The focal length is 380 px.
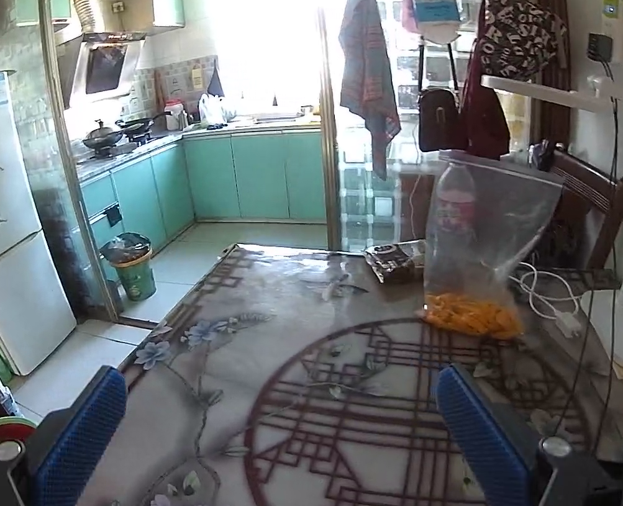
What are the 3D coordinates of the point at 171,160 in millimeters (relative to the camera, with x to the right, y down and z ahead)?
(-1055, -709, 2704)

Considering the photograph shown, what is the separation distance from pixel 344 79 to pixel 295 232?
1782 mm

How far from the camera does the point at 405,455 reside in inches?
14.58

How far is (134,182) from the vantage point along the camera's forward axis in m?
2.320

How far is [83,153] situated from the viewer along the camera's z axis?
2304mm

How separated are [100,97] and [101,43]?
1.434ft

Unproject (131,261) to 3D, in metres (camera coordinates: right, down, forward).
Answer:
(-1.001, 0.042, 1.965)

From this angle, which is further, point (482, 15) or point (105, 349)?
point (105, 349)

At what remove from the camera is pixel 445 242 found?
1.881ft

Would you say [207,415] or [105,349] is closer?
[207,415]

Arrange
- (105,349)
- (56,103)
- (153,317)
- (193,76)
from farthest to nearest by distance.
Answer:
(193,76) → (153,317) → (105,349) → (56,103)

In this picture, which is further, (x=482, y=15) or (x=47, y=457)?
(x=482, y=15)

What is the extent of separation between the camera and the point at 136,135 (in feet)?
8.402

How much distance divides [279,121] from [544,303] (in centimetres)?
252.9

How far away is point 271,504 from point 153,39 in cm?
373.8

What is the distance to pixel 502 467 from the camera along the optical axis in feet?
0.233

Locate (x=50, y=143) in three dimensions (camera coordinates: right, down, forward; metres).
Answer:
(-1.253, -0.546, 1.485)

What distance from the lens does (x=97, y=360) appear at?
1595mm

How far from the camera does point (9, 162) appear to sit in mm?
1323

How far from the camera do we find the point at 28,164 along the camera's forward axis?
5.201 ft

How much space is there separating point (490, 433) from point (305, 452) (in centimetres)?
35.7

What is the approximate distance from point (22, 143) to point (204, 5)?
208.9 centimetres

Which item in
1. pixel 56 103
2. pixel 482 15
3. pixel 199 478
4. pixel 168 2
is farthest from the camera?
pixel 168 2
